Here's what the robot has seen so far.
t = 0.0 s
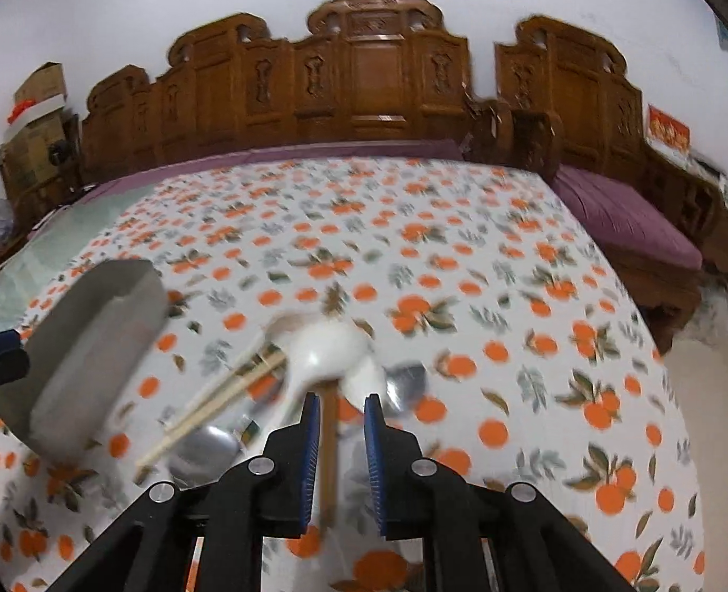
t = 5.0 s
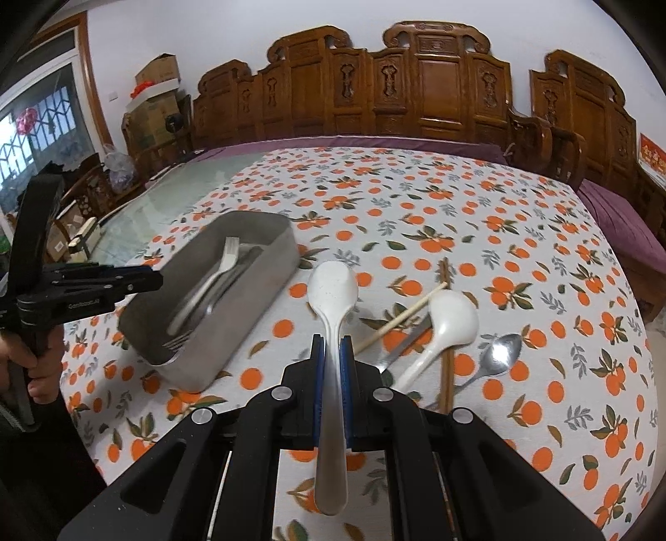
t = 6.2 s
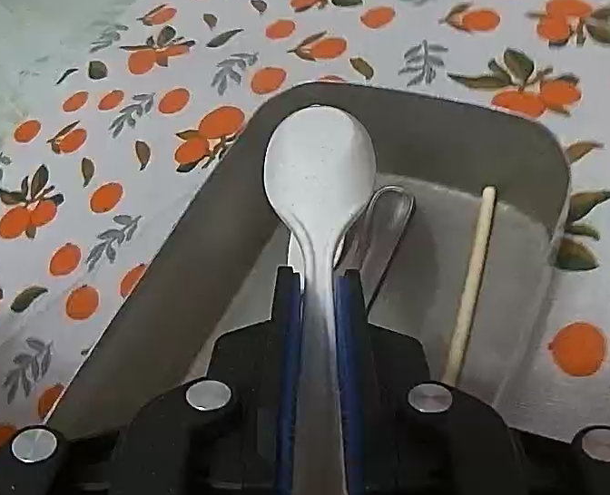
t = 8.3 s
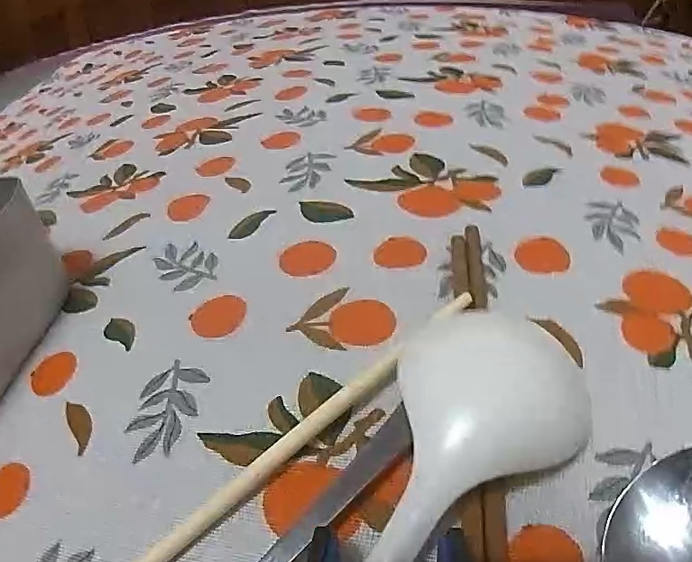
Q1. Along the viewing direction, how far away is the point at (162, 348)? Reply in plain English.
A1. 18.7 cm.

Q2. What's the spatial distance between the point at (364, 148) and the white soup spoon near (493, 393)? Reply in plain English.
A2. 18.0 cm or so.

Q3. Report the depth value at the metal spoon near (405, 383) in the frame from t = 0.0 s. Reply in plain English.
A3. Depth: 19.8 cm.

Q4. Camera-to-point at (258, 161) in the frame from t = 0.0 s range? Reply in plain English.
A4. Roughly 104.0 cm from the viewpoint.

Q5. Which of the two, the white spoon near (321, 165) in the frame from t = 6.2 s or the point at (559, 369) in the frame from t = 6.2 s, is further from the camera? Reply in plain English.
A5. The point at (559, 369) in the frame from t = 6.2 s sits farther back.

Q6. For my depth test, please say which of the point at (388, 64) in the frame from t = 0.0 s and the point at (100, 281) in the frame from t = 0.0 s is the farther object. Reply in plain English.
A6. Probably the point at (388, 64) in the frame from t = 0.0 s.

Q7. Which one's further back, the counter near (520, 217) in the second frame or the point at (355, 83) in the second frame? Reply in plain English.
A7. The point at (355, 83) in the second frame, by depth.

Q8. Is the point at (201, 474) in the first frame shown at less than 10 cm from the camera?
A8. no

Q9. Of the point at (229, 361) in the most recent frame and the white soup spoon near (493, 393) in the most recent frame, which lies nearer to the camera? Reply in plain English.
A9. The white soup spoon near (493, 393) in the most recent frame, by the look of it.

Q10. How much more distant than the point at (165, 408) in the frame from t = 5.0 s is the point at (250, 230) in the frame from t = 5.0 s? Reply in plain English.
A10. Around 14.0 cm deeper.

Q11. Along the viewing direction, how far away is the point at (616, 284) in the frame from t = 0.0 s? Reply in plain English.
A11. The camera is 30.2 cm from the point at (616, 284) in the frame from t = 0.0 s.

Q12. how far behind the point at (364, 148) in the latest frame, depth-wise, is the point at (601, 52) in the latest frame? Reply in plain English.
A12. It's 11.4 cm deeper.

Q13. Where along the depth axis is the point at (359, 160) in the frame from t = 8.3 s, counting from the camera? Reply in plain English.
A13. 26.8 cm, roughly.

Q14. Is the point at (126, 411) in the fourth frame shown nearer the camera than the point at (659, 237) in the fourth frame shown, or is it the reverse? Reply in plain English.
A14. It's the point at (126, 411) in the fourth frame shown.

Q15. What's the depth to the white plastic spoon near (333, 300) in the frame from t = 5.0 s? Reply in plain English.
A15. Depth: 14.1 cm.

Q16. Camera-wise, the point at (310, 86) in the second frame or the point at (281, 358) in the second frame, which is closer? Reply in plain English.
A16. The point at (281, 358) in the second frame is in front.

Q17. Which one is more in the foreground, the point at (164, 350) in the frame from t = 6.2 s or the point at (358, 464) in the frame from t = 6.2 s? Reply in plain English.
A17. The point at (358, 464) in the frame from t = 6.2 s, it seems.

